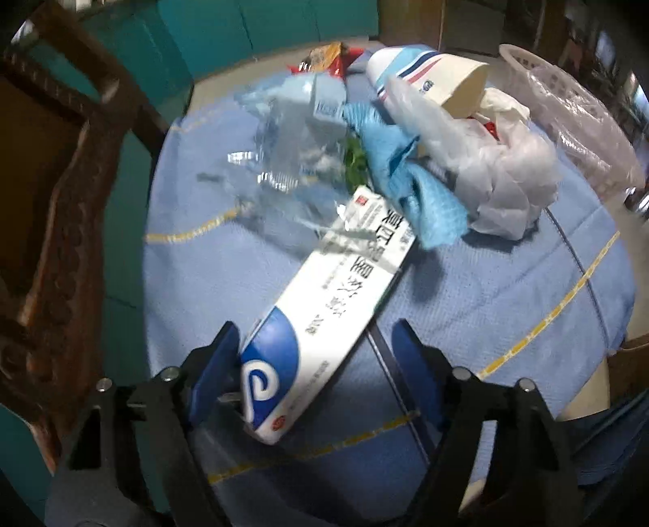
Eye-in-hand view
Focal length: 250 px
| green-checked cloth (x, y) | not in view |
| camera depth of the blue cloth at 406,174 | 9.8cm |
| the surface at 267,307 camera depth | 12.5cm |
